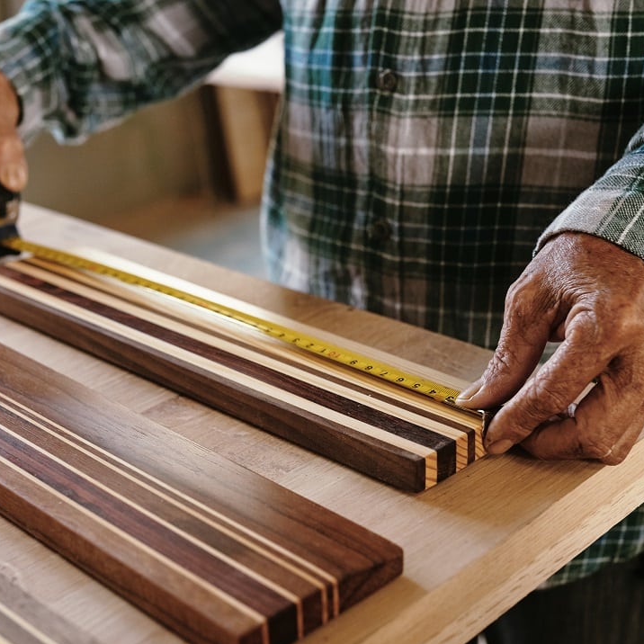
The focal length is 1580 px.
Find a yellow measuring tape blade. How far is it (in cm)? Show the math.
Location: (257, 325)
Edges: (8, 238), (480, 415)
Size in pixels = √((480 − 8)² + (415 − 238)²) = 504 px
True size ≈ 29.3 cm
Depth = focal length × true size ÷ size in pixels = 1580 × 29.3 ÷ 504 = 91.9 cm
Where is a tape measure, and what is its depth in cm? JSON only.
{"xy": [5, 238], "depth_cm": 111.8}
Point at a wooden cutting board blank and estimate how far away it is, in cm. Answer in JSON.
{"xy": [112, 487], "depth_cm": 79.2}
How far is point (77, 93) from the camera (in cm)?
117.0
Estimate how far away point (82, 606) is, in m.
0.744
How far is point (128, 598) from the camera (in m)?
0.745
